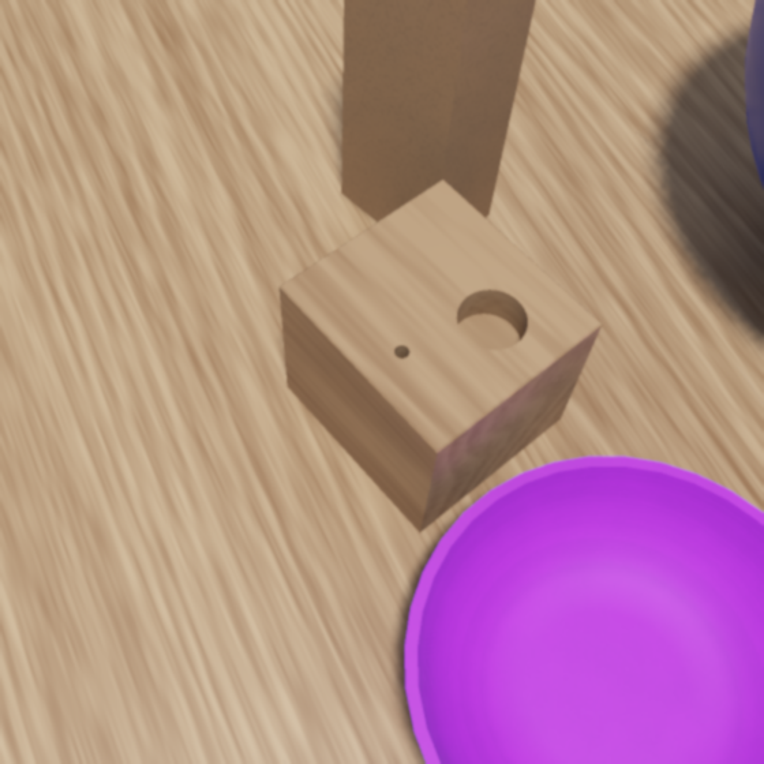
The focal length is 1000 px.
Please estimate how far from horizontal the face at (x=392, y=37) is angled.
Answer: ~90 degrees.
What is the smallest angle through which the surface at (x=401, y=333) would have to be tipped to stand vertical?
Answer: ~90 degrees.
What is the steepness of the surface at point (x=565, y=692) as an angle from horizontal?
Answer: ~0 degrees.
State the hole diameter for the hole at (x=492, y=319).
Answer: ~0.7 inches.
